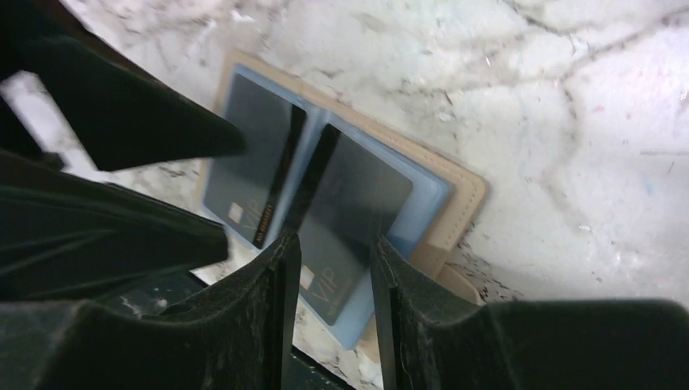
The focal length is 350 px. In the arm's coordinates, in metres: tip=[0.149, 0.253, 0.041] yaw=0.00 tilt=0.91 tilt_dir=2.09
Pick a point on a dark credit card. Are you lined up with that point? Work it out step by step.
Dark credit card: pixel (355, 191)
Where the gripper would land if lowered straight down: (356, 233)
Gap right in the picture ≈ -0.001 m
Gap up in the picture ≈ 0.019 m
Picture right, in the arm's axes = (cos(yaw), sin(yaw)) = (cos(0.00), sin(0.00)) = (1.000, 0.000)
Picture up, in the arm's axes = (-sin(yaw), cos(yaw)) = (0.000, 1.000)
Move = gap right * picture right + gap up * picture up = -0.001 * (1.000, 0.000) + 0.019 * (0.000, 1.000) = (-0.001, 0.019) m
New position = tip + move = (0.149, 0.253) + (-0.001, 0.019) = (0.148, 0.272) m
Length of the move = sqrt((-0.001)^2 + 0.019^2) = 0.019 m
Lined up (within 0.02 m)? 0.019 < 0.02, so yes
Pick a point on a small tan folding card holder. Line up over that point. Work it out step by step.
Small tan folding card holder: pixel (446, 231)
Where the gripper would land if lowered straight down: (356, 233)
Gap right in the picture ≈ 0.039 m
Gap up in the picture ≈ 0.003 m
Picture right, in the arm's axes = (cos(yaw), sin(yaw)) = (cos(0.00), sin(0.00)) = (1.000, 0.000)
Picture up, in the arm's axes = (-sin(yaw), cos(yaw)) = (0.000, 1.000)
Move = gap right * picture right + gap up * picture up = 0.039 * (1.000, 0.000) + 0.003 * (0.000, 1.000) = (0.039, 0.003) m
New position = tip + move = (0.149, 0.253) + (0.039, 0.003) = (0.188, 0.256) m
Length of the move = sqrt(0.039^2 + 0.003^2) = 0.039 m
Lined up already (within 0.02 m)? 0.039 >= 0.02, so no
